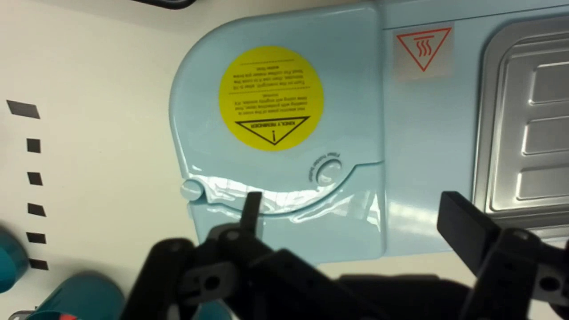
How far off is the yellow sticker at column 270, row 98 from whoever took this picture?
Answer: 198 mm
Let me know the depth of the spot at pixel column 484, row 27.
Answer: 189 mm
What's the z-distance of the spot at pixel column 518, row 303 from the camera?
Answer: 76 mm
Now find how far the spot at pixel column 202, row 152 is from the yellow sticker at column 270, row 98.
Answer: 58 mm
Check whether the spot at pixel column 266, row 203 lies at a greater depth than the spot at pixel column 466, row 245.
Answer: yes
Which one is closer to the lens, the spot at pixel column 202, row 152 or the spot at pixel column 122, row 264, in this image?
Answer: the spot at pixel column 202, row 152
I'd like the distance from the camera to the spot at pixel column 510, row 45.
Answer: 193 mm
